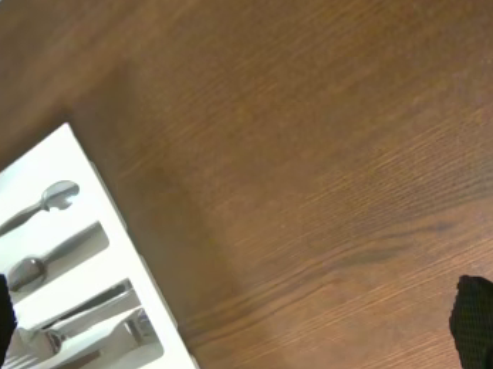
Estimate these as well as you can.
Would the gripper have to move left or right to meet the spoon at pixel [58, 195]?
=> left
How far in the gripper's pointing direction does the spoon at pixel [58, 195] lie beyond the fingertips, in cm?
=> 32.2 cm
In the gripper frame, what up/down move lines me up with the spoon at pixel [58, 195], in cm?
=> down by 18.2 cm
